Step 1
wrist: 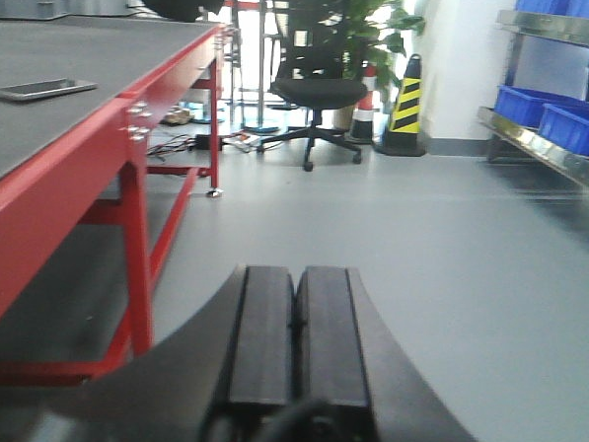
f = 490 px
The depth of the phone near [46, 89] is 78 cm.
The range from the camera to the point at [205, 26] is 216 cm.
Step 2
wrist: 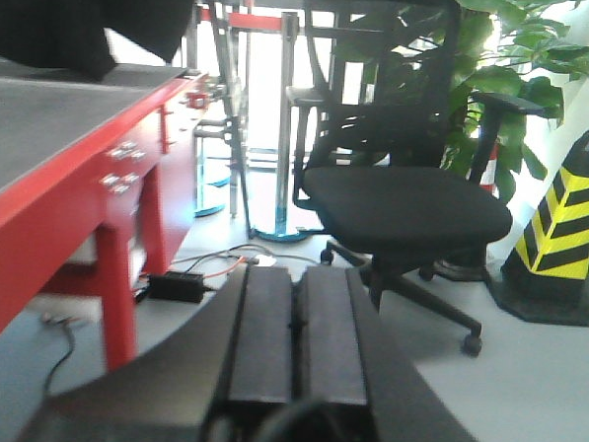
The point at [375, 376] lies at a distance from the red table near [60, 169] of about 50 cm.
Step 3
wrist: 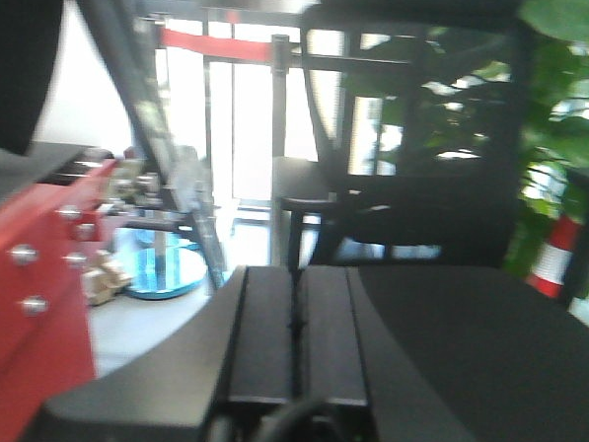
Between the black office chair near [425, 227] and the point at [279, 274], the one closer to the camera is the point at [279, 274].
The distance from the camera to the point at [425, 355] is 76 cm.
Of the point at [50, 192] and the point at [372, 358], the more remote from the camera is the point at [50, 192].
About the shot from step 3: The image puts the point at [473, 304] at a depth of 89 cm.
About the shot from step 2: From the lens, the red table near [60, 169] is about 50 cm away.
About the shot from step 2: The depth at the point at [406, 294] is 147 cm.
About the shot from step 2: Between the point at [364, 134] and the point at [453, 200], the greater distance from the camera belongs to the point at [364, 134].
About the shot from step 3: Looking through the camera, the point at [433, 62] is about 96 cm away.
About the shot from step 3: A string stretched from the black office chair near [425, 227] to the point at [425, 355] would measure 33 cm.
